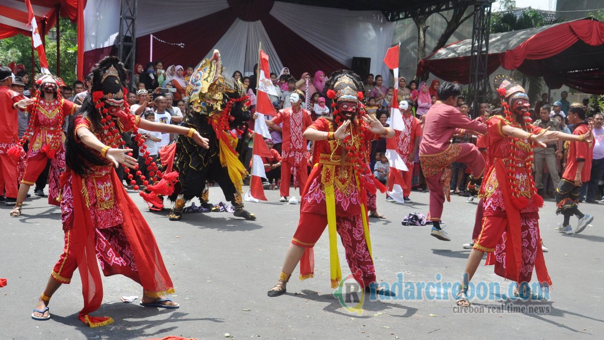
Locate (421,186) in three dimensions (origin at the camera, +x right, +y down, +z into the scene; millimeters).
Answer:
(2801, 379, 13820)

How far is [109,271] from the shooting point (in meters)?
4.35

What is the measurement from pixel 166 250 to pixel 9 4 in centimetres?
1190

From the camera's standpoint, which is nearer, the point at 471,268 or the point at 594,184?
the point at 471,268

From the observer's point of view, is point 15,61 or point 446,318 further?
point 15,61

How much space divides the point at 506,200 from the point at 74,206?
3.45 m

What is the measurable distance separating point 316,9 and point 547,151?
27.3 feet

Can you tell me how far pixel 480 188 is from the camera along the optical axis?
5.46 metres

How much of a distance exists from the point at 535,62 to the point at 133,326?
1717cm

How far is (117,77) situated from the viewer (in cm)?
445

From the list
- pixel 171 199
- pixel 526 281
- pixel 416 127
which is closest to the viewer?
pixel 526 281

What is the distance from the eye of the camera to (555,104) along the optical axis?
51.5 feet

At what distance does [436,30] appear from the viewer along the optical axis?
25.3 metres

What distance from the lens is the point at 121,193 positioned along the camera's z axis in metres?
4.42

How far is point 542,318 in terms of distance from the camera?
466 centimetres

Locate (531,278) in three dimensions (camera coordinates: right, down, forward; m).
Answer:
(2.04, 0.97, 5.24)

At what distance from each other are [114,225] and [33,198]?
242 inches

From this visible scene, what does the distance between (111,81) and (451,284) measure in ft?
11.7

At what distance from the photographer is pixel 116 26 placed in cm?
1405

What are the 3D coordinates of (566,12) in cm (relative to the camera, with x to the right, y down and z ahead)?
(1190, -709, 2652)

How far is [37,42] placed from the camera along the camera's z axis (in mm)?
9688

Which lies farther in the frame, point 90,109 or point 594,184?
point 594,184

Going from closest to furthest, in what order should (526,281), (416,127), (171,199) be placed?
(526,281), (171,199), (416,127)
